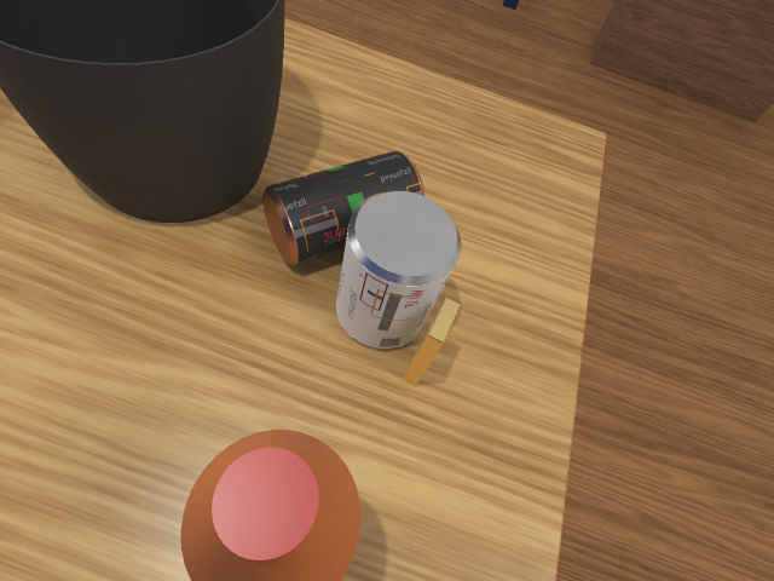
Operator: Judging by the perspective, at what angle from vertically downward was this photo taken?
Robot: 31°
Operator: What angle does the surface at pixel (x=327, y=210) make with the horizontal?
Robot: 32°
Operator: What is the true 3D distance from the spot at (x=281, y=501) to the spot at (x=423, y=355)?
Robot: 19 cm
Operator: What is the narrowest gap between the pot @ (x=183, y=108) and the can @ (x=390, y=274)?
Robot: 10 cm
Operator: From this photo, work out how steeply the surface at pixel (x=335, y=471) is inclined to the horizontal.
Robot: 61°
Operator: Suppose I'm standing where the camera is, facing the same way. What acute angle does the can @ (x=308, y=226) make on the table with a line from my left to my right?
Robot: 28°
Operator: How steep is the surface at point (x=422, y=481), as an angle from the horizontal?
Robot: 0°
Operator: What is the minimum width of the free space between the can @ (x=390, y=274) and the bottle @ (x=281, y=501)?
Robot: 11 cm
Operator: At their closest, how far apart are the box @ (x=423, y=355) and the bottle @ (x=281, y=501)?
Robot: 10 cm
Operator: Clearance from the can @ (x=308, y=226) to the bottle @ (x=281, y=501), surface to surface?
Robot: 15 cm
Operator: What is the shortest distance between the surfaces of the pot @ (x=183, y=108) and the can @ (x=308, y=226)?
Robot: 2 cm
